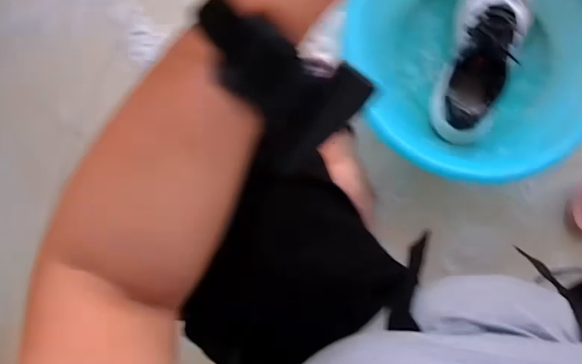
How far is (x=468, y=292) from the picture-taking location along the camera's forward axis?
340 mm

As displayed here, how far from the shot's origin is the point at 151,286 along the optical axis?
23.1cm

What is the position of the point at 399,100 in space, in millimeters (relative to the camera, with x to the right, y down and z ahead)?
(154, -116, 637)

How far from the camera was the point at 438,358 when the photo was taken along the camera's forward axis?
8.66 inches

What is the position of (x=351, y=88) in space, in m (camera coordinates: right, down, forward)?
(0.031, -0.049, 0.235)

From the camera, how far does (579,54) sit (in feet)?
1.784

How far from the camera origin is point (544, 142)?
0.548m

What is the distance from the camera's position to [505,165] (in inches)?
22.13

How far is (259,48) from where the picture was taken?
202mm

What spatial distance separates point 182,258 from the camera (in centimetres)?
23.6

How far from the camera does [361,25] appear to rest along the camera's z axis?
58.5 cm
